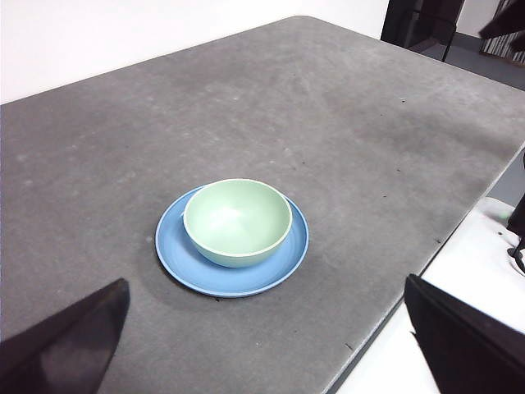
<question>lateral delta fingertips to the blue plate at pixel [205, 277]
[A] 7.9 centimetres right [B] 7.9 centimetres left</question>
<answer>[B] 7.9 centimetres left</answer>
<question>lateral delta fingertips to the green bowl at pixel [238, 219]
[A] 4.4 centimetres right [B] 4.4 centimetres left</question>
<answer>[B] 4.4 centimetres left</answer>
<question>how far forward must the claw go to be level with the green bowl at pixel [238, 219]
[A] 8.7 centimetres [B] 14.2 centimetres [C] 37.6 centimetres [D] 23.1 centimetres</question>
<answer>[C] 37.6 centimetres</answer>
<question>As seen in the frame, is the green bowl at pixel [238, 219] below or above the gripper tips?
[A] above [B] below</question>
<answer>[A] above</answer>
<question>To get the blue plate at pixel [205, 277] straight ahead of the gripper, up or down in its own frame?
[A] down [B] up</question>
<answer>[A] down</answer>
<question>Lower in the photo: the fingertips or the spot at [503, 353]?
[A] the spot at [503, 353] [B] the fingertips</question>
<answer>[A] the spot at [503, 353]</answer>
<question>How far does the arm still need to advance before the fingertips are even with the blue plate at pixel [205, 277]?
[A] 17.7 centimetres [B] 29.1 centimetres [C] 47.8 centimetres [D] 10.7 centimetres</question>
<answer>[B] 29.1 centimetres</answer>
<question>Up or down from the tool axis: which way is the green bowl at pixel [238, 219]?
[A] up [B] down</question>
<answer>[B] down</answer>
